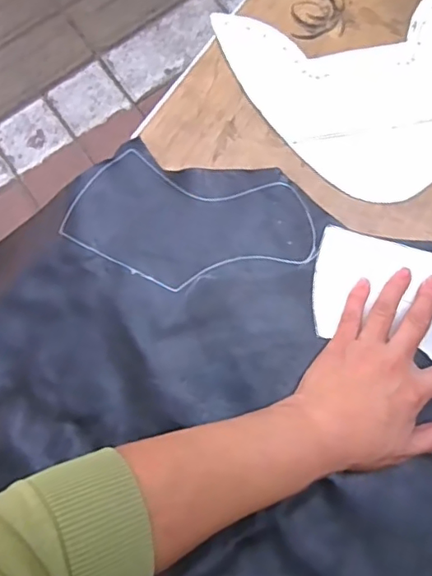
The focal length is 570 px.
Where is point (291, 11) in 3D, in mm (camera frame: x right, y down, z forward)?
(67, -243, 493)

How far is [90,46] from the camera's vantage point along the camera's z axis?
3.687ft

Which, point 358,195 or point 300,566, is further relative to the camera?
point 358,195

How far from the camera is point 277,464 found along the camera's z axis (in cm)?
34.0

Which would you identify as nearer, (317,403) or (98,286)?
(317,403)

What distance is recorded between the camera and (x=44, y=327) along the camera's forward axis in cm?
42.9

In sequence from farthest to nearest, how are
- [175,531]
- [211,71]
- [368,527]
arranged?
[211,71], [368,527], [175,531]

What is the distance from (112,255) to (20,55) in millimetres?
866

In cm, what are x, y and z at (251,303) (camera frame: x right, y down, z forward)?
(2.7, 1.2, 43.1)

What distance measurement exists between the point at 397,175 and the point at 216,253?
161mm

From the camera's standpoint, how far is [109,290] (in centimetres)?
43.5

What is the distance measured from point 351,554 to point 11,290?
315 millimetres

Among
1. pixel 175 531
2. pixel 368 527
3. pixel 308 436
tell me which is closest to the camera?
pixel 175 531

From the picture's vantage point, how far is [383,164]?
0.456 metres

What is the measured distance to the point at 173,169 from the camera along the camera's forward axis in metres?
0.461

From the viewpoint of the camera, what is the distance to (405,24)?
48.4 centimetres

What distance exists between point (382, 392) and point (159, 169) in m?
0.242

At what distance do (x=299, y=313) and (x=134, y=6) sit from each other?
37.00 inches

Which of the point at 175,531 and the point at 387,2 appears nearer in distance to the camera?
the point at 175,531

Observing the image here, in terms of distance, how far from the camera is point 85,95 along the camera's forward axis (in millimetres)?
1097

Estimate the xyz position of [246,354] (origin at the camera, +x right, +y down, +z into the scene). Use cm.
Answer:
(2.3, 4.9, 42.0)

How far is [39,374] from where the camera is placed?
16.61 inches

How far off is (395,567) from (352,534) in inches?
1.41
